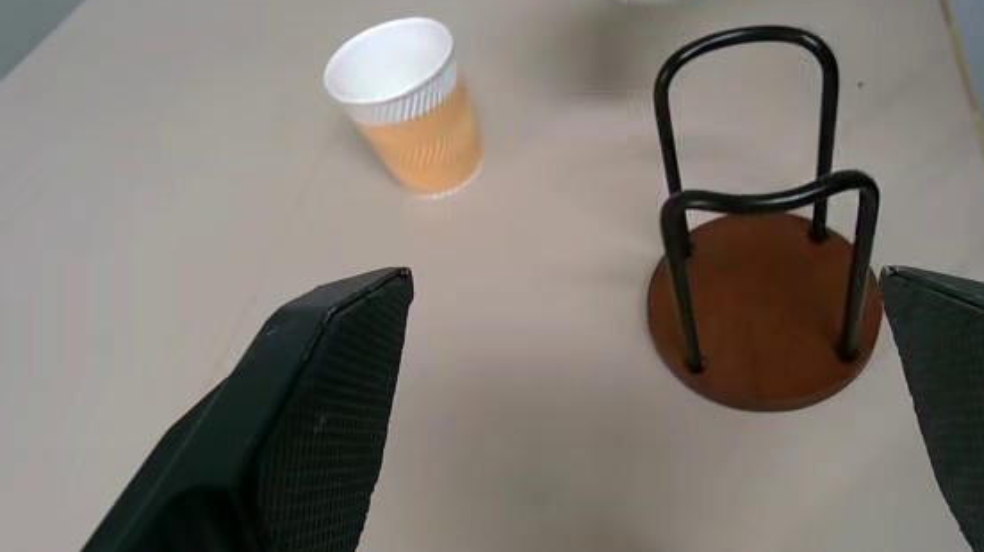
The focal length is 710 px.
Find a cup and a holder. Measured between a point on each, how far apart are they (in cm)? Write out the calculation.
Cup: at (394, 79), depth ≈ 39.1 cm
Holder: at (781, 349), depth ≈ 30.0 cm
Difference in the image plane ≈ 23.2 cm
Depth difference = 39.1 - 30.0 = 9.1 cm
Straight-line distance = √(difference in the image plane² + depth difference²) = √(23.2² + 9.1²) = 24.9 cm
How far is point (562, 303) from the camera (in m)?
0.351
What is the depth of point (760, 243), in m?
0.336
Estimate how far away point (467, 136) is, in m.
0.402
